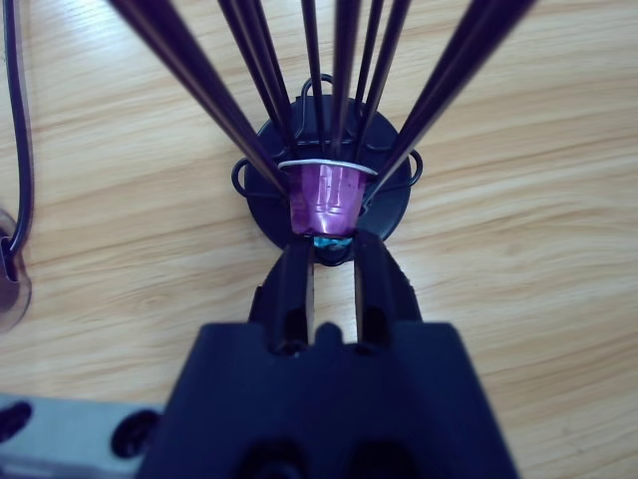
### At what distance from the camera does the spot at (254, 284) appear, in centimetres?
approx. 20.3 centimetres

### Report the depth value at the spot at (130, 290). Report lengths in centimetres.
approx. 20.2 centimetres

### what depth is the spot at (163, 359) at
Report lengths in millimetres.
approx. 203 millimetres

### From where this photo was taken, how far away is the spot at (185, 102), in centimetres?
approx. 20.0 centimetres

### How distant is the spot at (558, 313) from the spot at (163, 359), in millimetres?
approx. 276 millimetres

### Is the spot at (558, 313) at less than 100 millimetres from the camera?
no

